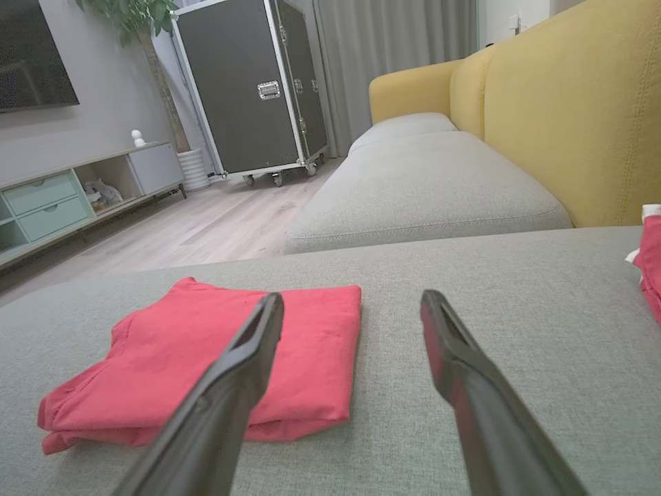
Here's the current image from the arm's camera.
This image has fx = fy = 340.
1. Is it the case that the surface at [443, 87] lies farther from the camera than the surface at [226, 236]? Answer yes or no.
Yes
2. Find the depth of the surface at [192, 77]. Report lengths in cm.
261 centimetres
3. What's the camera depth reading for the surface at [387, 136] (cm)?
175 centimetres
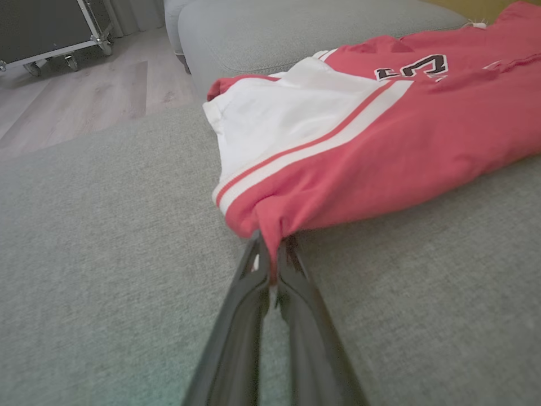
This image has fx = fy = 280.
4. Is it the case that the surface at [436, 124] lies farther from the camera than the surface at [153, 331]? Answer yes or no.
Yes
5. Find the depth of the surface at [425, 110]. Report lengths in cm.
15 centimetres
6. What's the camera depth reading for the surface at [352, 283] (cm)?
11 centimetres
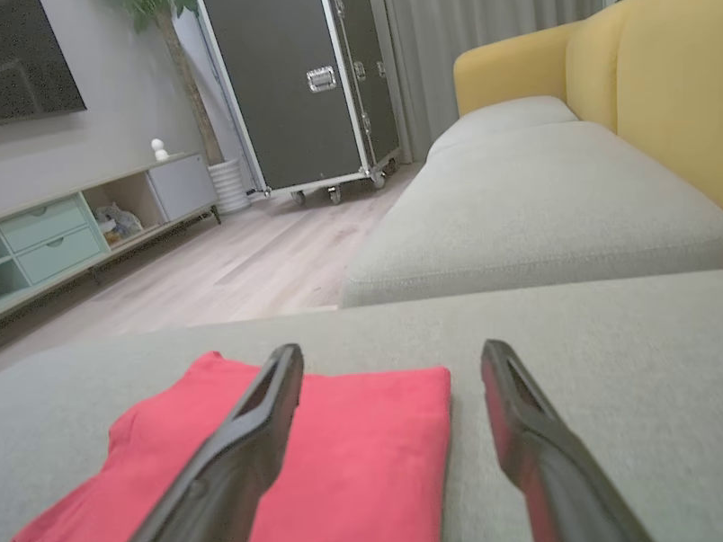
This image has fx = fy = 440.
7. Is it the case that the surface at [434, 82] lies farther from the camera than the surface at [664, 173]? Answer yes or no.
Yes
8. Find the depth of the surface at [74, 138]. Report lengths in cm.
265 centimetres
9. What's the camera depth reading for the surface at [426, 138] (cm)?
362 centimetres
